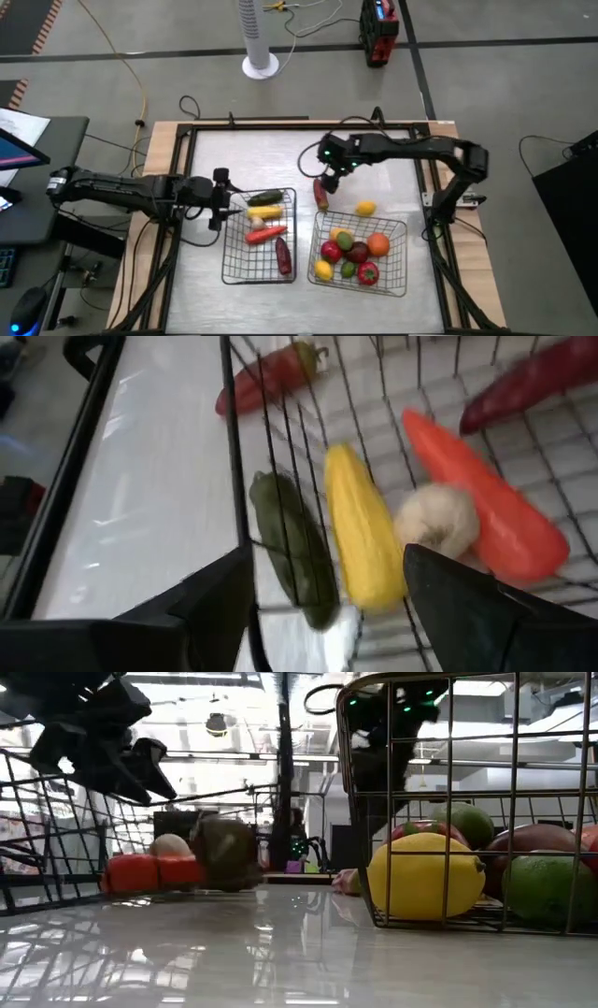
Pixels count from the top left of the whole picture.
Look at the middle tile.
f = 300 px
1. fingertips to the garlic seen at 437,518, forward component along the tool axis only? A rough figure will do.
0.06 metres
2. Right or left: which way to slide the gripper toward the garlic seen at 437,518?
Right
